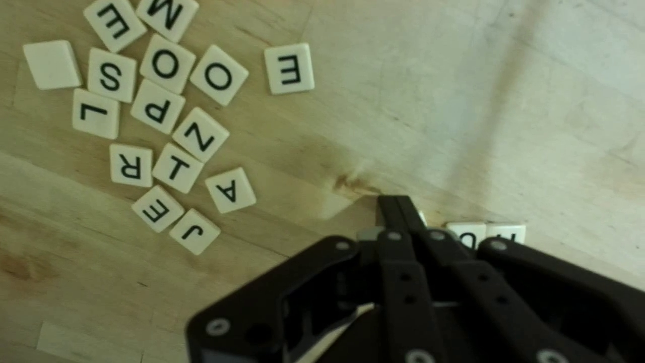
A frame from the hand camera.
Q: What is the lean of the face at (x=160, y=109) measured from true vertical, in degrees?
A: 90
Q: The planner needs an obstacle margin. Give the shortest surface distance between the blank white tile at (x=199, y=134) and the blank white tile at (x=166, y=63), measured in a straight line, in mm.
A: 8
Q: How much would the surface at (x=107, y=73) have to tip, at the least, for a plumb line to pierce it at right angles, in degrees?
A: 1
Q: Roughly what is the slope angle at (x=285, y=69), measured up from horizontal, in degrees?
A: 0
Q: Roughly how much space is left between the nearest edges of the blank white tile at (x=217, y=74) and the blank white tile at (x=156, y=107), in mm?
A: 8
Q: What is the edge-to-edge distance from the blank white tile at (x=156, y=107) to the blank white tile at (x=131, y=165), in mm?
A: 11
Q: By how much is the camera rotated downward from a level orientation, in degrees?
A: 69
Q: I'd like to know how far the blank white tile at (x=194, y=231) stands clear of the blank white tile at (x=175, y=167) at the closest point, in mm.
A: 10
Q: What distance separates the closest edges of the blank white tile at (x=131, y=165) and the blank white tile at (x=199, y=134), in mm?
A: 13
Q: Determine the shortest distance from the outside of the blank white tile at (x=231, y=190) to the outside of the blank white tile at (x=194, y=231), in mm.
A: 8
